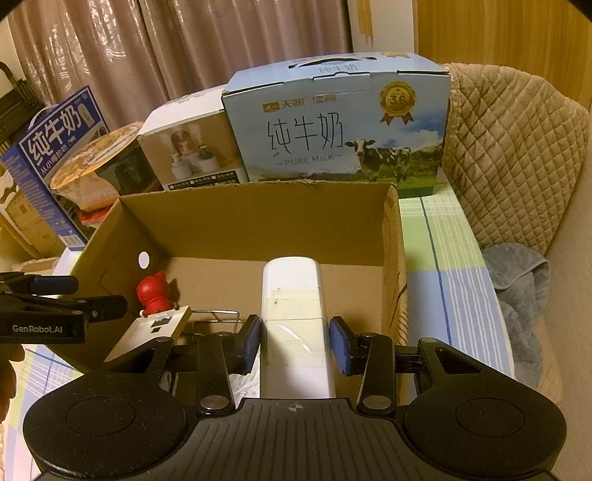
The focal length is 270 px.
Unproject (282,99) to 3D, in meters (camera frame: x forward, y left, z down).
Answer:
(0.275, 0.015, -0.176)

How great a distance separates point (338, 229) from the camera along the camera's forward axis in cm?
28.9

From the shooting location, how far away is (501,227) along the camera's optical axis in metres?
0.507

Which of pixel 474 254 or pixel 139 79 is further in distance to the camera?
pixel 139 79

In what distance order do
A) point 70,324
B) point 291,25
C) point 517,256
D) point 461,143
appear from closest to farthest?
point 70,324
point 461,143
point 517,256
point 291,25

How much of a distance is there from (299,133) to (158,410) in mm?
321

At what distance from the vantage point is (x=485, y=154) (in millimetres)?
393

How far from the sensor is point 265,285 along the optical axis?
0.159m

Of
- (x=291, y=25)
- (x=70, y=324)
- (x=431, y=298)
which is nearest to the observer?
(x=70, y=324)

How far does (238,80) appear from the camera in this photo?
29.3cm

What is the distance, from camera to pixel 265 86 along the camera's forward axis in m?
0.263

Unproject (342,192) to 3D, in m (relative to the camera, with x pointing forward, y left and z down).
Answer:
(0.248, -0.043, -0.058)

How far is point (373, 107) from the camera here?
0.926ft

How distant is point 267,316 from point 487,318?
10.69 inches

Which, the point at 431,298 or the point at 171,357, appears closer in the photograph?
the point at 171,357

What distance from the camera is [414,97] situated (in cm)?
26.8

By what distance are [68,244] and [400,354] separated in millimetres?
642

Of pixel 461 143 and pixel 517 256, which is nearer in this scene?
pixel 461 143

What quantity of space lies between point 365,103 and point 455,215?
214mm

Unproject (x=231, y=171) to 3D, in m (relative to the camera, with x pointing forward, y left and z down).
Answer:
(0.359, 0.088, -0.115)

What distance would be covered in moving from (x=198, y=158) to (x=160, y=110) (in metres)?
0.115

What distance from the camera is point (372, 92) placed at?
0.268m

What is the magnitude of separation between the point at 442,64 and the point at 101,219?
2.059ft
